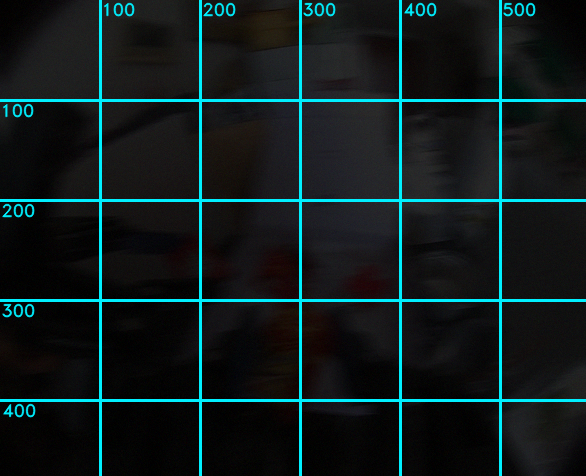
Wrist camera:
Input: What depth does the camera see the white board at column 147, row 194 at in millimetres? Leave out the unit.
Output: 281
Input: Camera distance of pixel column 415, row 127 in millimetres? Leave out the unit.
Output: 403
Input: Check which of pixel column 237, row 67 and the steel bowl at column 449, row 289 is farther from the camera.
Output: pixel column 237, row 67
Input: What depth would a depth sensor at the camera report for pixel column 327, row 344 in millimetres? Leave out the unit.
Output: 95
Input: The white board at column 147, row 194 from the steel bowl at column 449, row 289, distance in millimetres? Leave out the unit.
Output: 477
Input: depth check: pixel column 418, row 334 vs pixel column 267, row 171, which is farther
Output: pixel column 267, row 171
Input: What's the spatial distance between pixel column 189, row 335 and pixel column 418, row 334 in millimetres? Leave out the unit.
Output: 304
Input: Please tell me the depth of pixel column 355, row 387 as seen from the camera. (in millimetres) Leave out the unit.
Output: 67
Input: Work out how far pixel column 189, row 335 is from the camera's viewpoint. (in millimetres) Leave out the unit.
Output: 272
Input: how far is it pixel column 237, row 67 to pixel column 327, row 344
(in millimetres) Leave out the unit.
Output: 843
